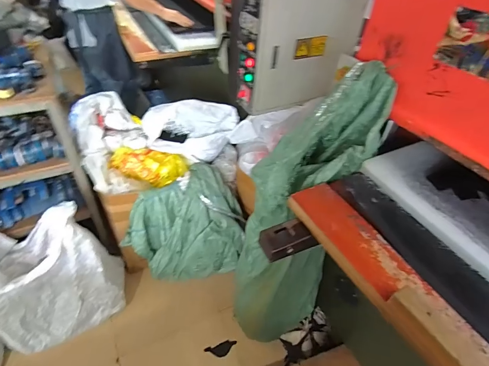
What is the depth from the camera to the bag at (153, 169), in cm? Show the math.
Edges: (108, 159), (185, 174)
Real size across the line of sight ≈ 36.1 cm
Size in the image = √((185 − 108)² + (174 − 159)²) = 78 px
Focal length ≈ 300 px
Depth = focal length × real size / size in the image = 300 × 36.1 / 78 = 138.8 cm
